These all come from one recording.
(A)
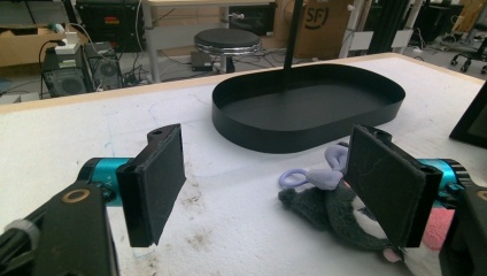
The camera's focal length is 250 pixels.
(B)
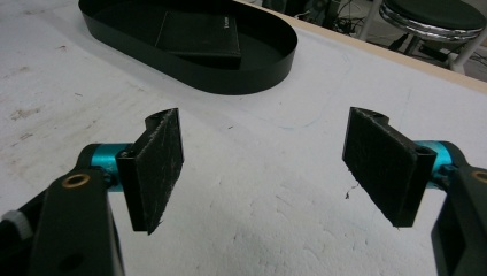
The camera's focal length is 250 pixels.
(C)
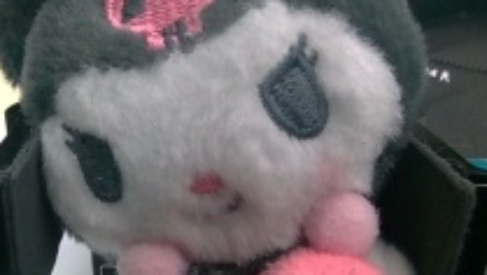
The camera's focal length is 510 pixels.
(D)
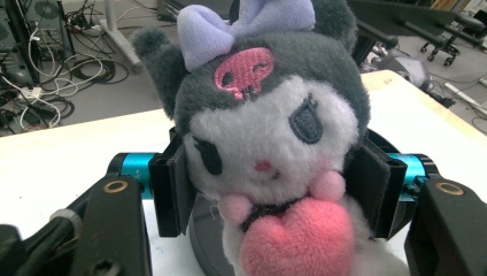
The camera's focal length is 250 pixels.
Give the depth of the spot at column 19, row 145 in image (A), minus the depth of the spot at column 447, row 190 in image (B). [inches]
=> 7 inches
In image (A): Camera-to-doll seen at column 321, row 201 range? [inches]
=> About 8 inches
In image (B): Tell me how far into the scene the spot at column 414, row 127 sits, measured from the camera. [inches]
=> About 9 inches
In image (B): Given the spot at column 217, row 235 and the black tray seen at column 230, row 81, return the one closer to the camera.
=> The spot at column 217, row 235
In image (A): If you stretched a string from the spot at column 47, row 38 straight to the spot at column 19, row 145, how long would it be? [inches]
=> About 76 inches
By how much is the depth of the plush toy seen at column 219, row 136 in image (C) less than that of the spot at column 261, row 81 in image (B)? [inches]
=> 7 inches
